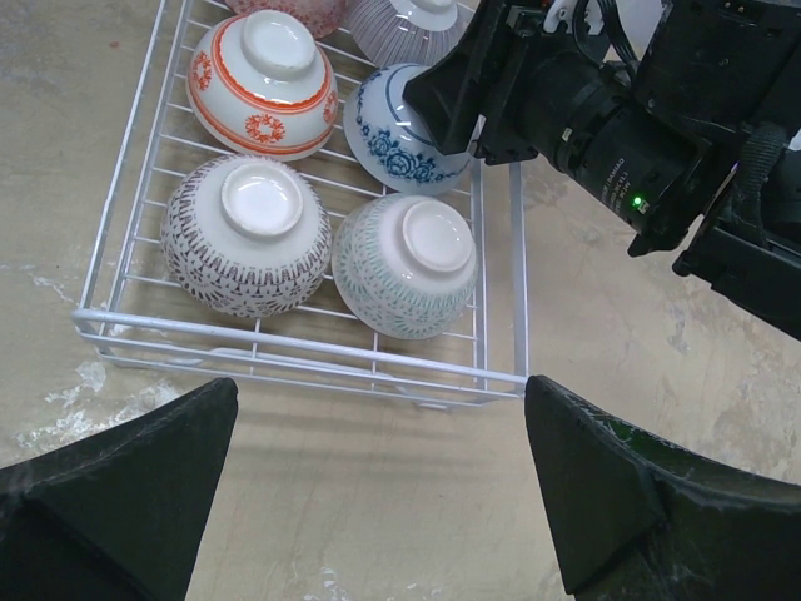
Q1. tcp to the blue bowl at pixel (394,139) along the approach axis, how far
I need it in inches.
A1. 10.2 in.

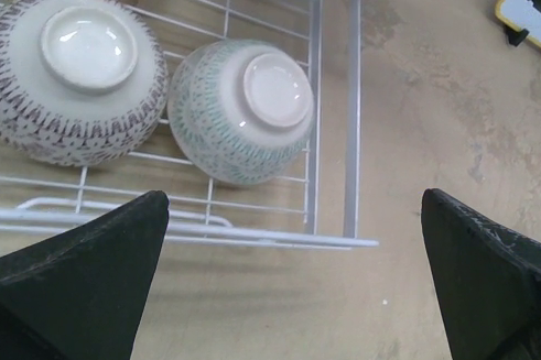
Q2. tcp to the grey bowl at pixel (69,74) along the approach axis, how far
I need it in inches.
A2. 3.5 in.

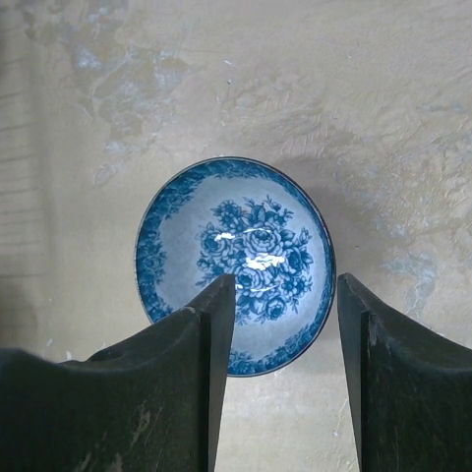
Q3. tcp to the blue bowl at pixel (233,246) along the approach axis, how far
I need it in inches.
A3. 3.0 in.

